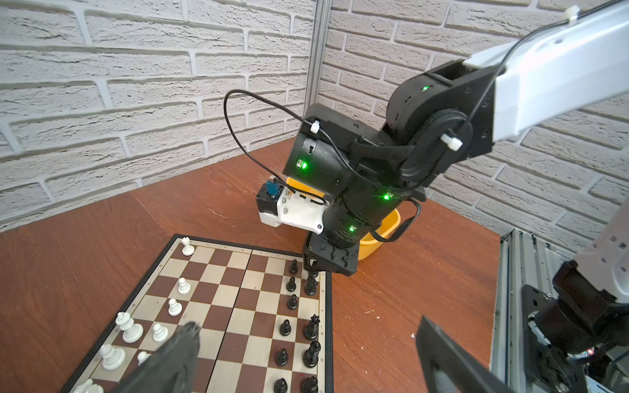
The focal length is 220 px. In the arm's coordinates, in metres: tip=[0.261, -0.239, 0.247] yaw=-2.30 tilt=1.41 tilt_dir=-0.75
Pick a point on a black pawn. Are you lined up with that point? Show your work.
Black pawn: pixel (291, 305)
Going straight down, the gripper lands: below the picture
Offset right in the picture ≈ 0.000 m
Offset up in the picture ≈ 0.141 m
Picture right, in the arm's axes = (cos(yaw), sin(yaw)) = (cos(-2.30), sin(-2.30)) = (-0.666, -0.746)
Picture up, in the arm's axes = (-sin(yaw), cos(yaw)) = (0.746, -0.666)
Move = offset right × picture right + offset up × picture up = 0.000 × (-0.666, -0.746) + 0.141 × (0.746, -0.666) = (0.105, -0.094) m
Target = tip + move = (0.261, -0.239) + (0.105, -0.094) = (0.366, -0.333) m
Distance to move = √(0.105² + (-0.094)²) = 0.141 m
Lined up (within 0.02 m)? 0.141 ≥ 0.02, so no
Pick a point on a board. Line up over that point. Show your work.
Board: pixel (234, 300)
Going straight down, the gripper lands: below the picture
Offset right in the picture ≈ -0.085 m
Offset up in the picture ≈ 0.143 m
Picture right, in the arm's axes = (cos(yaw), sin(yaw)) = (cos(-2.30), sin(-2.30)) = (-0.666, -0.746)
Picture up, in the arm's axes = (-sin(yaw), cos(yaw)) = (0.746, -0.666)
Move = offset right × picture right + offset up × picture up = -0.085 × (-0.666, -0.746) + 0.143 × (0.746, -0.666) = (0.163, -0.032) m
Target = tip + move = (0.261, -0.239) + (0.163, -0.032) = (0.424, -0.271) m
Distance to move = √(0.163² + (-0.032)²) = 0.166 m
Lined up to begin with (within 0.02 m)? 0.166 ≥ 0.02, so no
